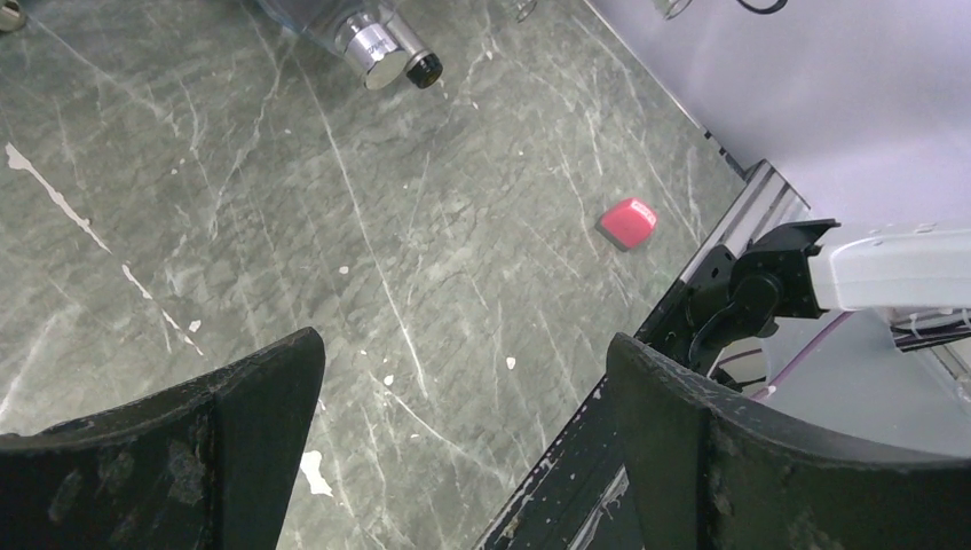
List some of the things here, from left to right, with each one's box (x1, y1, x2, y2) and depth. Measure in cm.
clear bottle: [259, 0, 410, 89], 28.8 cm
red plastic object: [595, 198, 657, 251], 48.3 cm

